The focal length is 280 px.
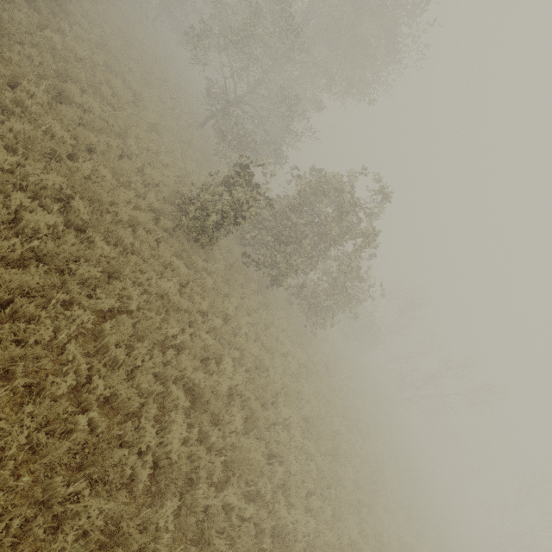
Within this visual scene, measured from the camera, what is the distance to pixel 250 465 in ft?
22.9

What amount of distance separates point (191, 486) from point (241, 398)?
2.59m

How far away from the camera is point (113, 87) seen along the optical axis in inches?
462

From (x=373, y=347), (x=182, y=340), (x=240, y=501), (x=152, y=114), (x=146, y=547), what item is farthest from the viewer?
(x=373, y=347)

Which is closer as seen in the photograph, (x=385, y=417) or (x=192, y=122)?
(x=192, y=122)

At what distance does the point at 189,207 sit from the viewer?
33.0 feet

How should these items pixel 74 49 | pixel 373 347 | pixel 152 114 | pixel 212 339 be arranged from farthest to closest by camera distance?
pixel 373 347 > pixel 152 114 > pixel 74 49 > pixel 212 339

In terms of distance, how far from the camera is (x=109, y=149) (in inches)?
358

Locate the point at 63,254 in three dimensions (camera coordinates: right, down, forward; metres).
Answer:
(-3.94, -0.39, 5.12)

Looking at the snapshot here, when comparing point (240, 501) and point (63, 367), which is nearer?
point (63, 367)

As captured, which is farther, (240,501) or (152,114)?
(152,114)

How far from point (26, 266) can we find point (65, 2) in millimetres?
13979

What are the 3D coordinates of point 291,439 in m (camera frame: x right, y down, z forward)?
(0.53, 5.48, 9.25)

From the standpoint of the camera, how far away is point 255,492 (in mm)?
6820

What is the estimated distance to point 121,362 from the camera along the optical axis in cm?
516

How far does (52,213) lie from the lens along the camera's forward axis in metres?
5.96

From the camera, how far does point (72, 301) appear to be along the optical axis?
540 cm

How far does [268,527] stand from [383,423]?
2049cm

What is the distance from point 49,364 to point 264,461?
576 centimetres

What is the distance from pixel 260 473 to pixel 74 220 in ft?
24.2

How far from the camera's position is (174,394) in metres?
5.84

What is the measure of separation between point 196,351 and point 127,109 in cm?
1100
